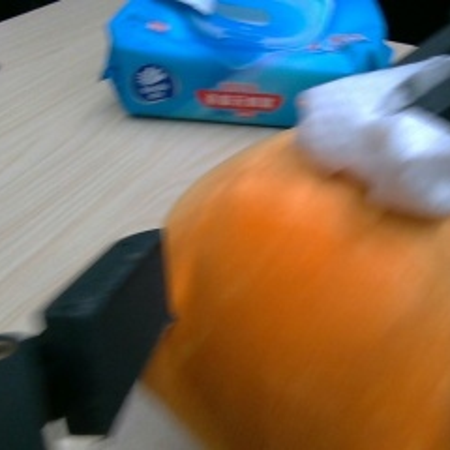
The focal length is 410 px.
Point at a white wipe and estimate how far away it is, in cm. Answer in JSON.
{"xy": [374, 139], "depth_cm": 9.2}
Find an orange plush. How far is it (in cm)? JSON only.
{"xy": [327, 351], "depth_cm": 8.9}
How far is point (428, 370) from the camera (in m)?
0.09
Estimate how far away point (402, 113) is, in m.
0.09
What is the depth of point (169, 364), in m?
0.10
